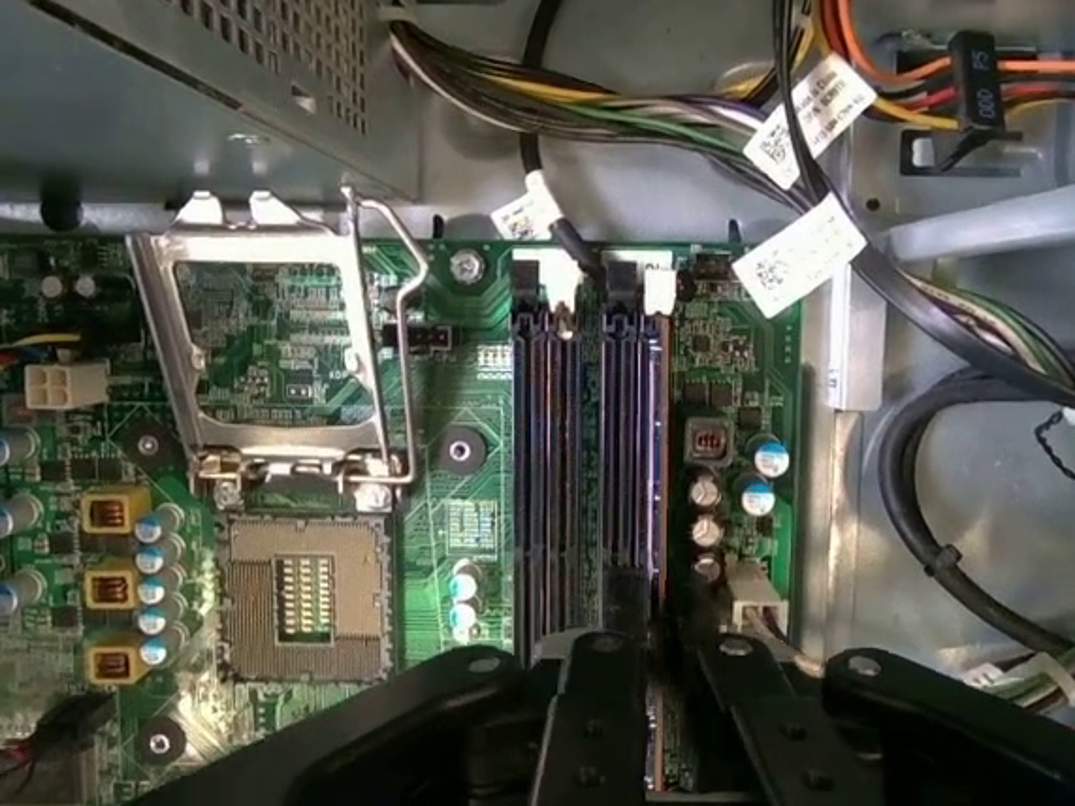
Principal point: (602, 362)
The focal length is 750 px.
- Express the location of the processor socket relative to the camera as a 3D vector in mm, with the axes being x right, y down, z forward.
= (-74, 58, 180)
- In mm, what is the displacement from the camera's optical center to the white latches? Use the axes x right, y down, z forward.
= (-10, -16, 158)
